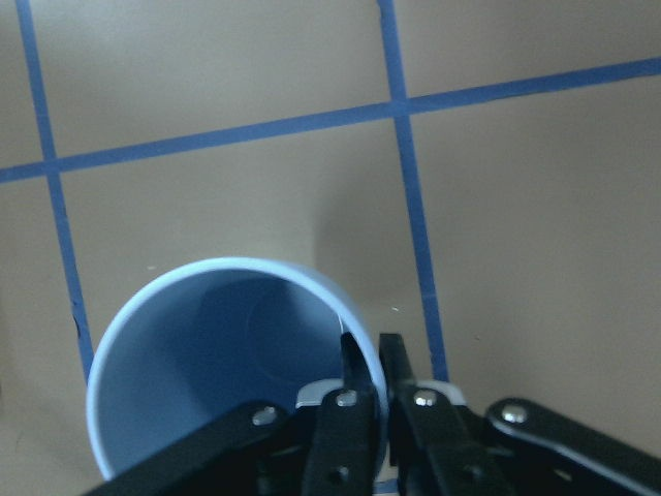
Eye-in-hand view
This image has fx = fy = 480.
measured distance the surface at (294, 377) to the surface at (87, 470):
0.21 metres
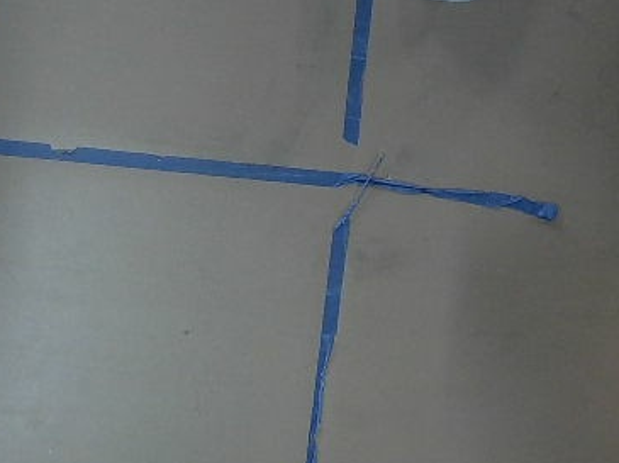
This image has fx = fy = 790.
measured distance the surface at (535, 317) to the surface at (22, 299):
0.33 metres
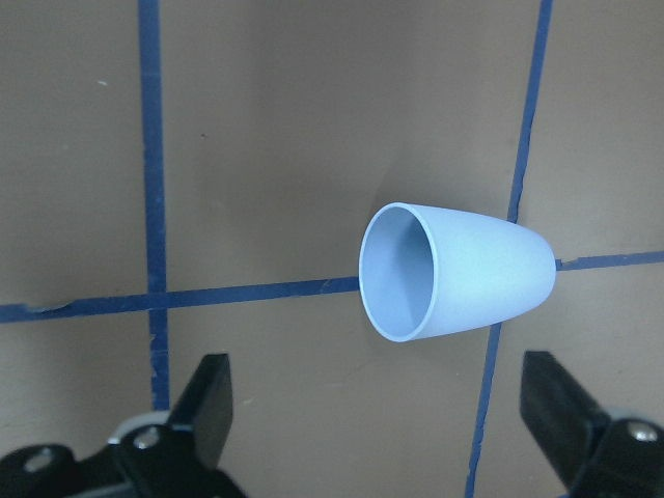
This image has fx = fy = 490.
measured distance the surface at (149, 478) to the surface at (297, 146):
0.22 metres
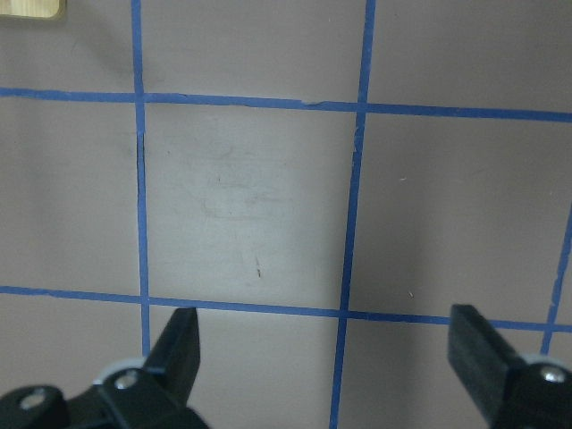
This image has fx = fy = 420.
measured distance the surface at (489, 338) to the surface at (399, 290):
0.38 metres
